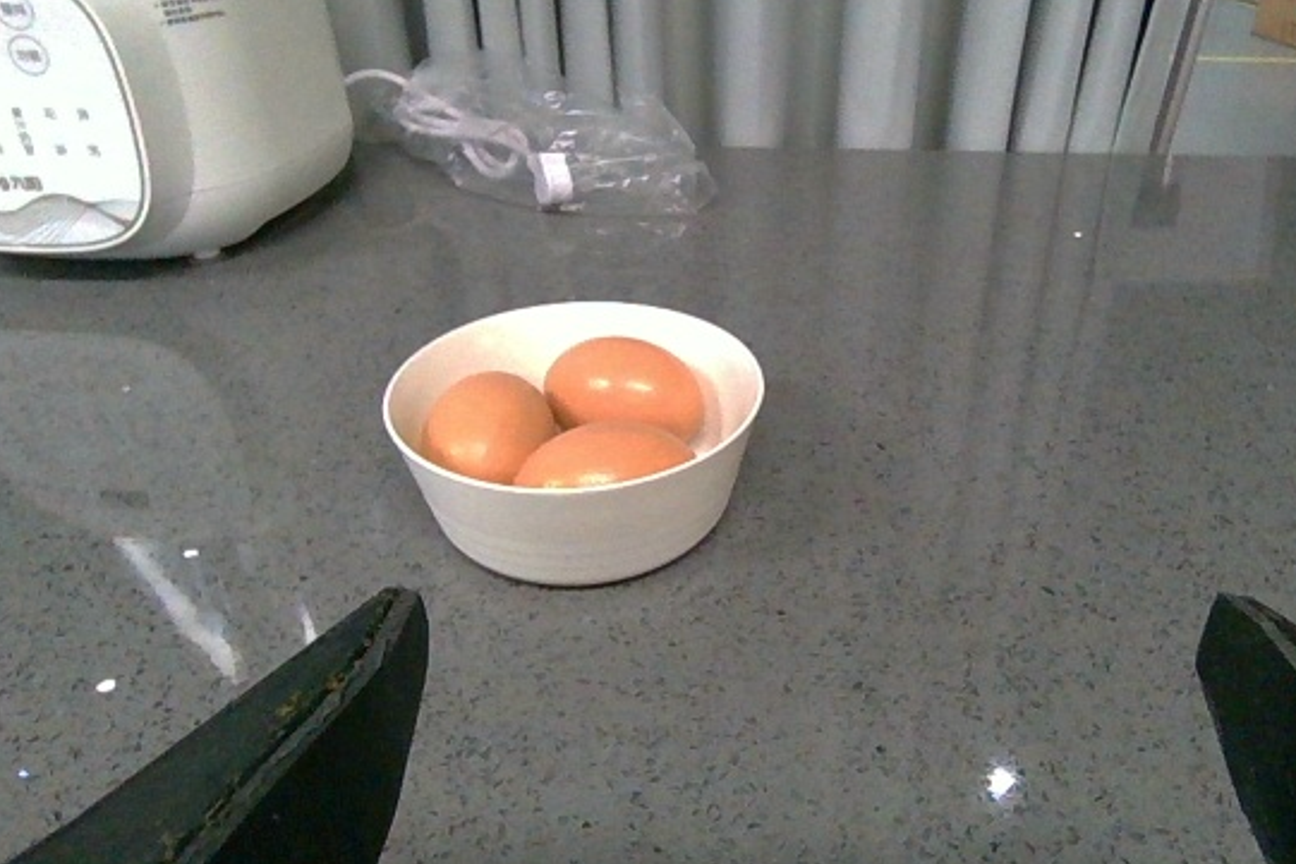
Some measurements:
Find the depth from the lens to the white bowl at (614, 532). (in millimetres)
It's roughly 271 millimetres from the lens.
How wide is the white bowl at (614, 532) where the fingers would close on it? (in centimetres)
The white bowl at (614, 532): about 10.7 centimetres.
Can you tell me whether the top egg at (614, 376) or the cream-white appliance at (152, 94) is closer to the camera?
The top egg is closer to the camera.
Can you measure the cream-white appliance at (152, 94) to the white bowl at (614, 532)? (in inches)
The distance is about 13.3 inches.
